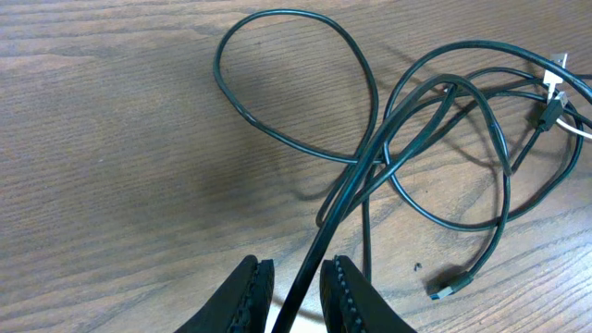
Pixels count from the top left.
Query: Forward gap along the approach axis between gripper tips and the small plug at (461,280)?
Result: Approx. 0.09 m.
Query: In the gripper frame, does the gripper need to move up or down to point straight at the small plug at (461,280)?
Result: Down.
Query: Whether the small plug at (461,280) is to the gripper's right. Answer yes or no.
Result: yes
